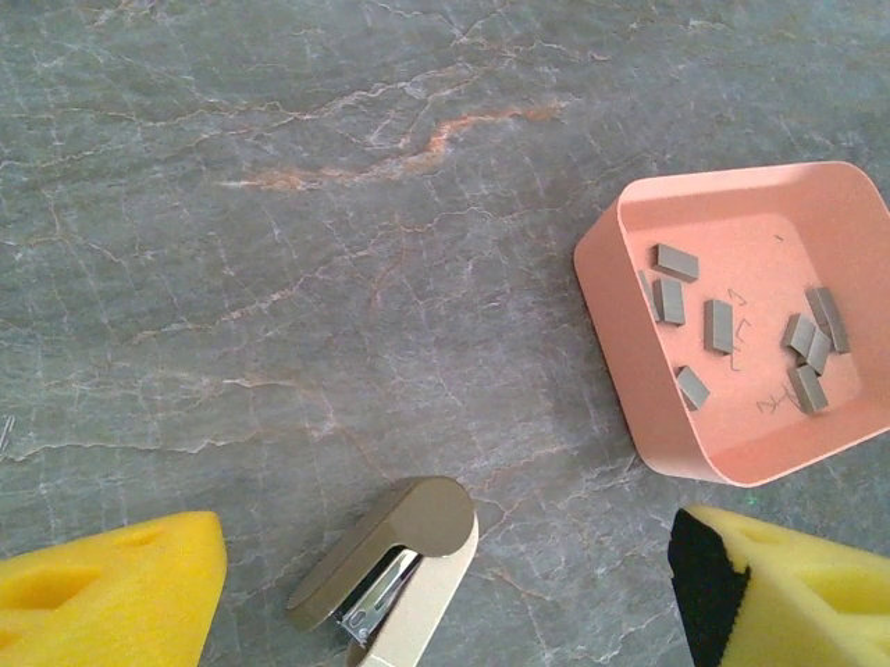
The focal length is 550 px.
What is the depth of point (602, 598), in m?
0.219
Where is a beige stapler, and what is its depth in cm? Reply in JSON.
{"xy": [397, 549], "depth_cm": 17.7}
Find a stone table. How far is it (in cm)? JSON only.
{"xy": [278, 209], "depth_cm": 21.8}
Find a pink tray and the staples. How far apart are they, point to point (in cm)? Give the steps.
Pink tray: pixel (607, 314), depth ≈ 24.0 cm
Staples: pixel (719, 325), depth ≈ 27.3 cm
Gap in the image plane ≈ 6.7 cm
Depth gap = 27.3 - 24.0 = 3.3 cm
Distance = √(gap in the image plane² + depth gap²) = √(6.7² + 3.3²) = 7.5 cm
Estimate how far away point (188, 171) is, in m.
0.209
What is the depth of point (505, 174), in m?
0.262
